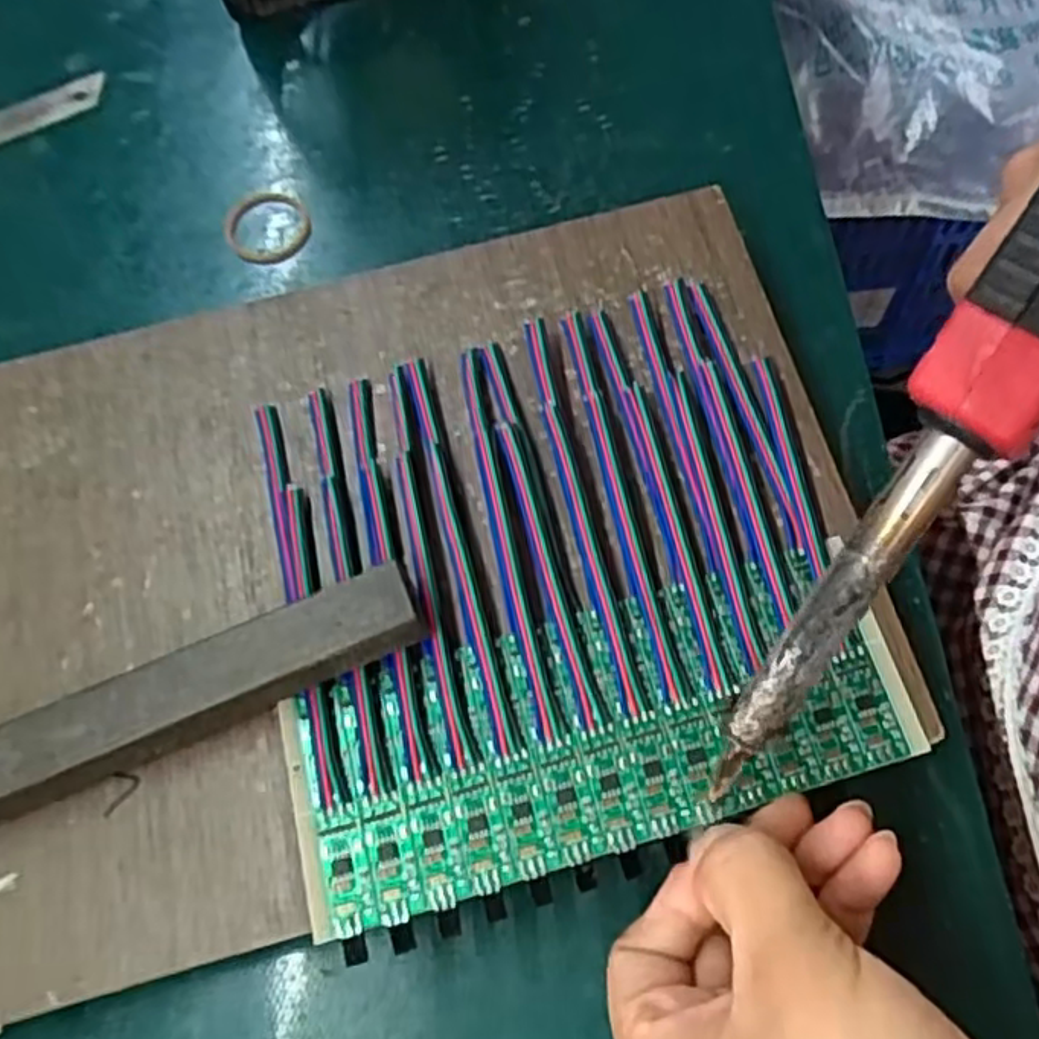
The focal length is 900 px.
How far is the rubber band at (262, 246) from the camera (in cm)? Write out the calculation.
Edges: (224, 228), (312, 228)
Real size ≈ 3.4 cm
Apparent size = 312 - 224 = 88 px
Depth = focal length × real size / apparent size = 900 × 3.4 / 88 = 34.8 cm
